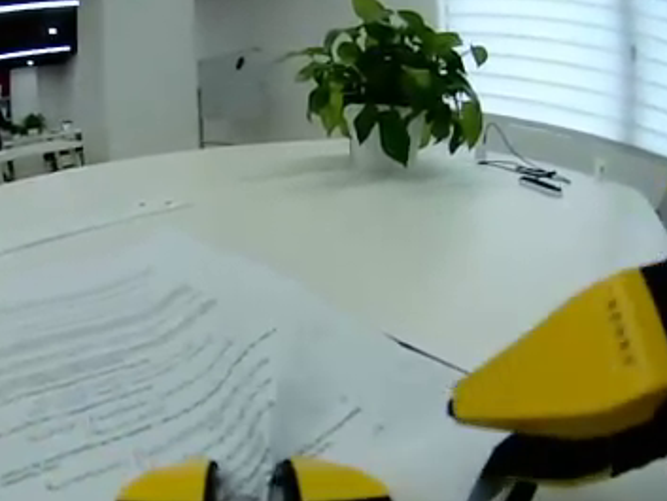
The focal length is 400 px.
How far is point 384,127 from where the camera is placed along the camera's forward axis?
67.2 centimetres

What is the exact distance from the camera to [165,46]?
239.1 cm

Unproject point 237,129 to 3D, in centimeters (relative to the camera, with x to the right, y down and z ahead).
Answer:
(-83.7, -111.1, 342.3)

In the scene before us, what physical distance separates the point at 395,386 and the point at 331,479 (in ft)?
0.233

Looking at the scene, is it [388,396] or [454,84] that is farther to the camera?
[454,84]

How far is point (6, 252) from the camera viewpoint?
29.4 cm

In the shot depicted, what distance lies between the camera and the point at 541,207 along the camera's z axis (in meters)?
0.600

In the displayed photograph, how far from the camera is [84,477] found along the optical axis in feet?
0.306

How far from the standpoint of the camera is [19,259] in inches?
10.90

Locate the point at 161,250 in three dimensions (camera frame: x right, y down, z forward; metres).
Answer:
(-0.128, -0.001, 0.277)

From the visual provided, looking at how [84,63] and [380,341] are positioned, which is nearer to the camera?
[380,341]

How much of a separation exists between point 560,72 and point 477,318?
2.200m

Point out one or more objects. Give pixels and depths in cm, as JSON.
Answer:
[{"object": "printed page", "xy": [116, 360], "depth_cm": 15.4}]

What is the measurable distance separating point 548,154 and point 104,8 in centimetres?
284.5

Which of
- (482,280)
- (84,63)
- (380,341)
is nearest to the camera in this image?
(380,341)

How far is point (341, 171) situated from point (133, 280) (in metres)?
0.556

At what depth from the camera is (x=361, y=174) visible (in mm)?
708

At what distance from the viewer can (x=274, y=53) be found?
9.847 ft
